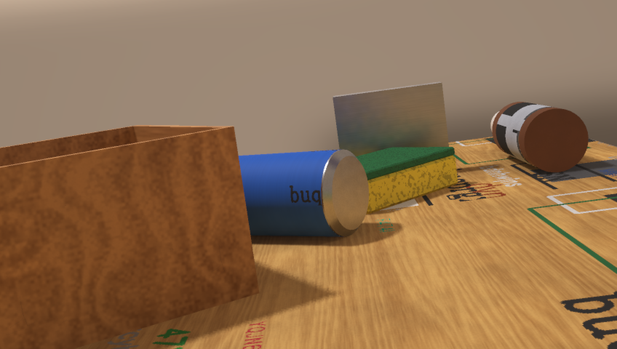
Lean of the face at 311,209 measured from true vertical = 8°
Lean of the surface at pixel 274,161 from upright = 65°
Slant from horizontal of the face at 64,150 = 90°
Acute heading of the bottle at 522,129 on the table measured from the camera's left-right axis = 90°
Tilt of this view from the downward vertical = 82°
